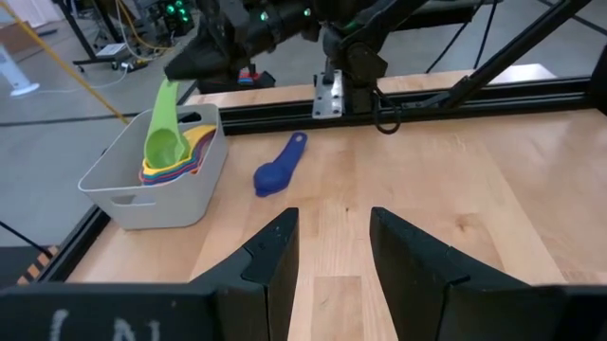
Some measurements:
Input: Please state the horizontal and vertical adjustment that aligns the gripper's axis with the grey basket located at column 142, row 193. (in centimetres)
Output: left: 19.9 centimetres, down: 8.6 centimetres
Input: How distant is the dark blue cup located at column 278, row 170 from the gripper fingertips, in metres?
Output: 0.325 metres
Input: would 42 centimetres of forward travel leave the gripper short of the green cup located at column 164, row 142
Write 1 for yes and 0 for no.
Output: 0
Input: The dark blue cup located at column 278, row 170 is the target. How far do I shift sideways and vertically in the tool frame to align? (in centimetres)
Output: left: 5.0 centimetres, down: 8.8 centimetres
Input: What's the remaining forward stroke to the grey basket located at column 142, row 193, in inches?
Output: 8.9 inches
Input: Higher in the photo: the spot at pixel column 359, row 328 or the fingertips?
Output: the fingertips
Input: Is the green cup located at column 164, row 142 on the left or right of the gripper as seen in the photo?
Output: left
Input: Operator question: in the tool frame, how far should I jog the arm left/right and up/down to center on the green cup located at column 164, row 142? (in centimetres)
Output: left: 19.5 centimetres, down: 4.2 centimetres
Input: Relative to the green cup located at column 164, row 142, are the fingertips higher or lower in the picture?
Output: lower
